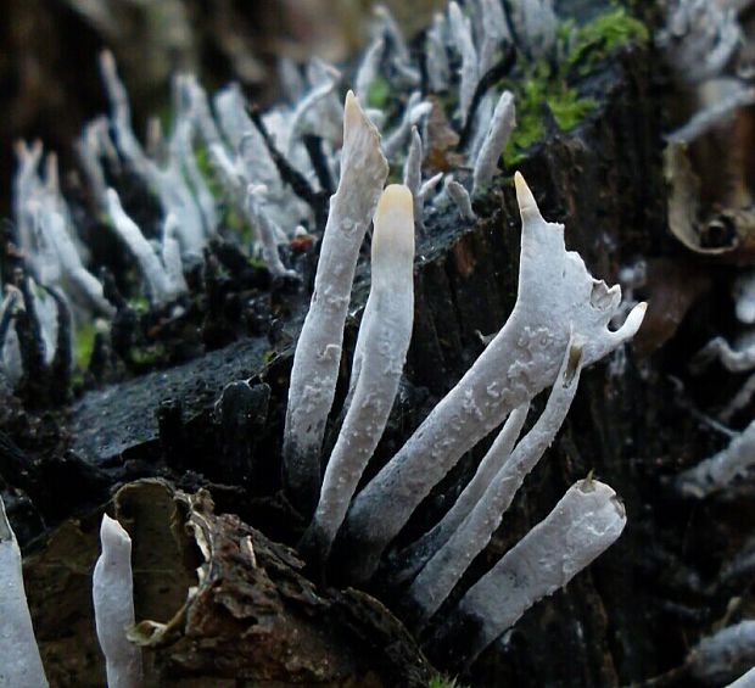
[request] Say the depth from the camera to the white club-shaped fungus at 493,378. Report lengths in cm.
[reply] 14.1 centimeters
